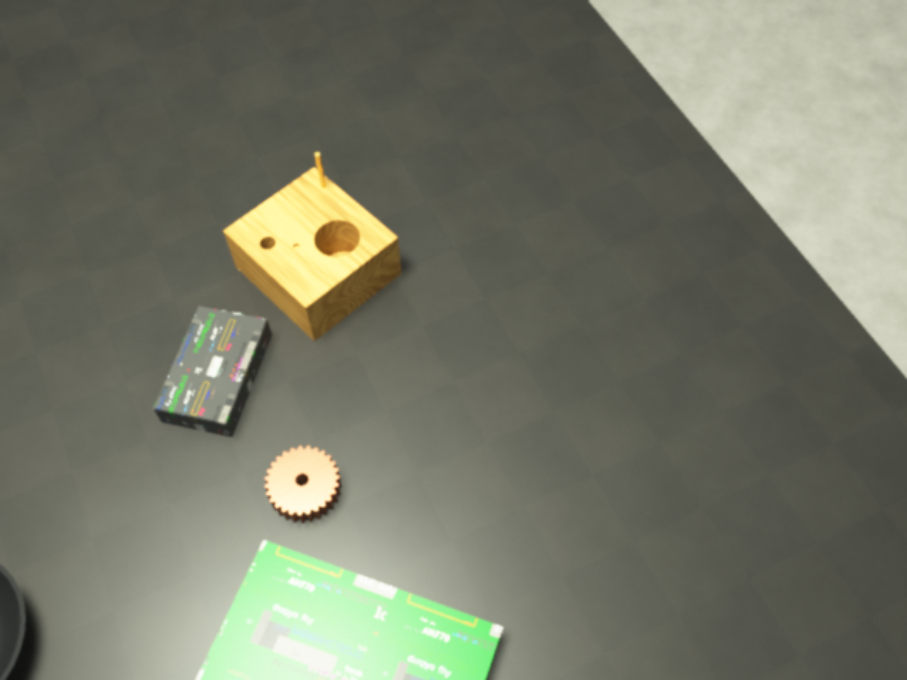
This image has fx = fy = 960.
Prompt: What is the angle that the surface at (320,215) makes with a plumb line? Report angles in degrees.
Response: 89°

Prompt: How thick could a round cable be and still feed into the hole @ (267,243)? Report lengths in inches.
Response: 0.5 inches

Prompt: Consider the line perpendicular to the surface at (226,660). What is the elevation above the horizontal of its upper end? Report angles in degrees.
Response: 90°

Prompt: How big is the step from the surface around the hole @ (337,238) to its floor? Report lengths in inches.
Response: 1.6 inches

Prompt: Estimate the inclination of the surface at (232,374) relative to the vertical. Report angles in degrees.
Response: 90°

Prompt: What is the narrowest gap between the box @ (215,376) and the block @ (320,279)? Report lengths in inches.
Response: 0.7 inches

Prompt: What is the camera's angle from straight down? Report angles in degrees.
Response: 31°

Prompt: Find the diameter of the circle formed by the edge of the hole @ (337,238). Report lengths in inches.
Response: 1.4 inches

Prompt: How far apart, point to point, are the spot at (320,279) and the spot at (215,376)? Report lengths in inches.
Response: 4.0 inches

